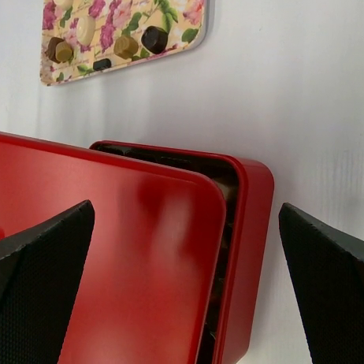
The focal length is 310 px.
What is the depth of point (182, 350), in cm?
16.9
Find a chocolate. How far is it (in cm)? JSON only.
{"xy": [124, 45], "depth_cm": 35.1}
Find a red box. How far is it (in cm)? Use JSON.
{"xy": [250, 238], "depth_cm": 23.0}
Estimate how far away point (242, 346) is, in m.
0.251
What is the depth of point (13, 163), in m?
0.183
